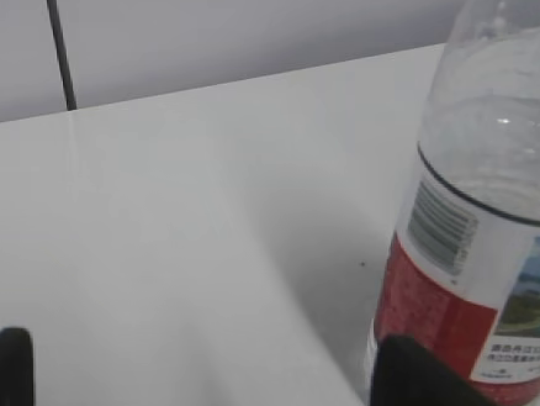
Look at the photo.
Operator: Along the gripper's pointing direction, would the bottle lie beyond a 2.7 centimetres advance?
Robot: Yes.
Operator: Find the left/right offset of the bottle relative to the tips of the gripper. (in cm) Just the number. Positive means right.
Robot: 7.8
